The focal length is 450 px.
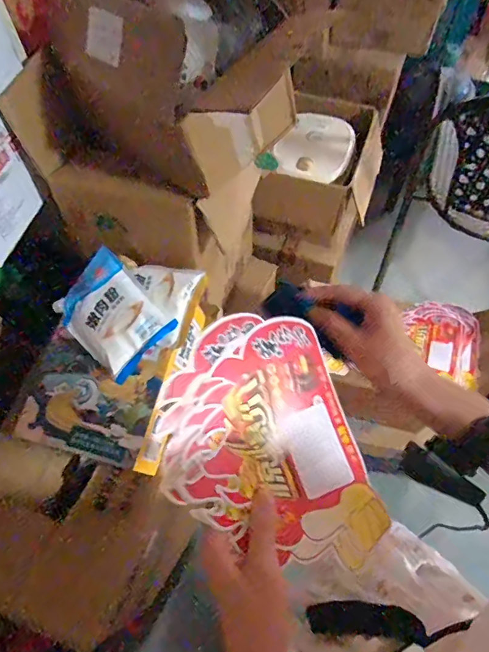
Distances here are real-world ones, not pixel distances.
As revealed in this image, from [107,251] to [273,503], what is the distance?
1.953ft

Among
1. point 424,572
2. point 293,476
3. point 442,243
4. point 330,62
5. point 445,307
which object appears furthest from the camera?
point 442,243

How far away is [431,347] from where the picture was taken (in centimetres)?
97.9

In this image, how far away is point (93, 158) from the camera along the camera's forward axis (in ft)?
2.534

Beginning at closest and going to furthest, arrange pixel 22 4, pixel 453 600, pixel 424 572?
pixel 453 600 → pixel 424 572 → pixel 22 4

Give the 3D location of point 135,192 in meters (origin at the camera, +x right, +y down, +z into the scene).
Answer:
(-0.197, -0.239, 0.811)

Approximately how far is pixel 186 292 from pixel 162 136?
10.34 inches

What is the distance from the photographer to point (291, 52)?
1245 mm

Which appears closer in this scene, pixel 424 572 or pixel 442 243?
pixel 424 572

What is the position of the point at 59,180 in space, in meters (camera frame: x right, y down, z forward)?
(-0.321, -0.252, 0.778)

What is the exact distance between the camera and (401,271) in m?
1.889

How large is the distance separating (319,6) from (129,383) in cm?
109.0

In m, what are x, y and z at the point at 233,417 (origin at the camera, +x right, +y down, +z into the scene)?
(-0.008, 0.070, 0.337)

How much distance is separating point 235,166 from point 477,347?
74.0 cm

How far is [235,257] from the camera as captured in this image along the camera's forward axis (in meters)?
1.288

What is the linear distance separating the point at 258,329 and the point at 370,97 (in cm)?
116.9

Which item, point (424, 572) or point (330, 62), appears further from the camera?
point (330, 62)

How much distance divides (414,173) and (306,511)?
1.355 m

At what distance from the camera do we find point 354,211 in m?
1.254

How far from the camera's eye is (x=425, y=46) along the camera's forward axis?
130.9 cm

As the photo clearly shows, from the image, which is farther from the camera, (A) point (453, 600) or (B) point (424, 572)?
(B) point (424, 572)

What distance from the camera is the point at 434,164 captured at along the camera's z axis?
1362 millimetres

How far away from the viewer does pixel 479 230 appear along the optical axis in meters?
1.235
